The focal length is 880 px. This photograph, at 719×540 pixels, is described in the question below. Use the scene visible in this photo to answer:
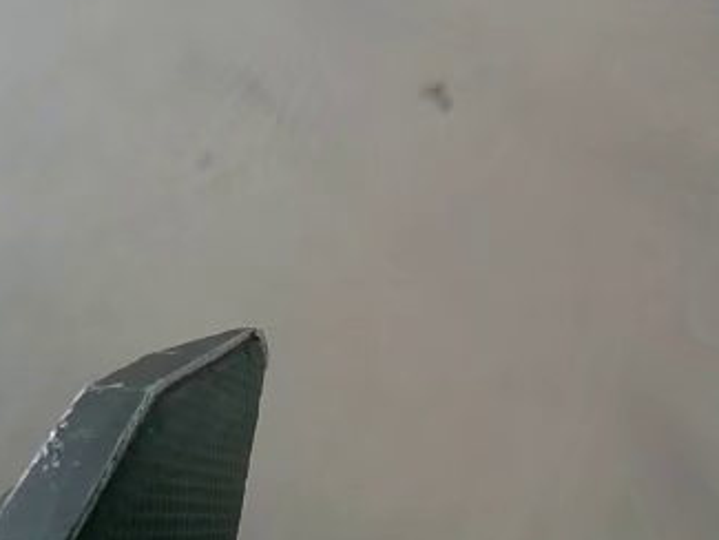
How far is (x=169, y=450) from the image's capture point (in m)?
0.08

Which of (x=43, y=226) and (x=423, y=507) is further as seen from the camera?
(x=43, y=226)

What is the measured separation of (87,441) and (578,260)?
0.13 metres

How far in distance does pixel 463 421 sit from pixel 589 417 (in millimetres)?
23

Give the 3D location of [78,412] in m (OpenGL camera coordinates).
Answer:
(-0.023, -0.012, -0.077)

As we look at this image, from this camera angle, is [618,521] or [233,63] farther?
[233,63]

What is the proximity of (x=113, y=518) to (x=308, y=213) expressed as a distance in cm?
11.9

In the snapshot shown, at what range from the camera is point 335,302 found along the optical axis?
16.8 centimetres

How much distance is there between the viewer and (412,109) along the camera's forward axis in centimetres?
20.8

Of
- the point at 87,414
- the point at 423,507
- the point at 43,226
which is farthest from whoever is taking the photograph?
the point at 43,226

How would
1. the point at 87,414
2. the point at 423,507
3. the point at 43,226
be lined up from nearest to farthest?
the point at 87,414 < the point at 423,507 < the point at 43,226

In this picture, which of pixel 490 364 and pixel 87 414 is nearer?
pixel 87 414

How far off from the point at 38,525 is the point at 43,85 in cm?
15.3

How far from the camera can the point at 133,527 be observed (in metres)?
0.07

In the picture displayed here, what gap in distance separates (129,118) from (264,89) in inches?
1.20

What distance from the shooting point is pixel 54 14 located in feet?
0.71

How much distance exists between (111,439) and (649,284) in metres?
0.13

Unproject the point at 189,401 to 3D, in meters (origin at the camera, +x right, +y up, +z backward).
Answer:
(-0.015, -0.012, -0.082)

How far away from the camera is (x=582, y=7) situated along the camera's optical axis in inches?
9.83

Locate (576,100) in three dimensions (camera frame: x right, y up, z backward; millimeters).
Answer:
(55, 43, -218)

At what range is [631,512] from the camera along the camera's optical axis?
0.460 ft

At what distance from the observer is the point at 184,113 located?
19.8cm

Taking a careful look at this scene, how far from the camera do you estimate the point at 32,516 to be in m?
0.07
